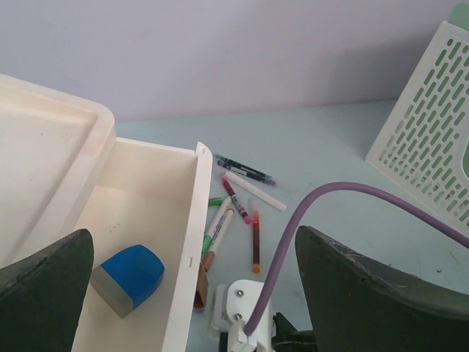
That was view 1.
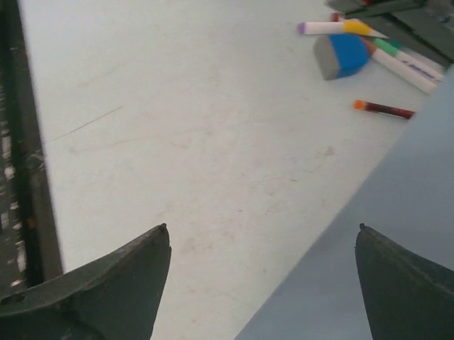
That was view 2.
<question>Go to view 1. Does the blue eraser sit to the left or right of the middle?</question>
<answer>left</answer>
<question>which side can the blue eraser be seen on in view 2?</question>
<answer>right</answer>
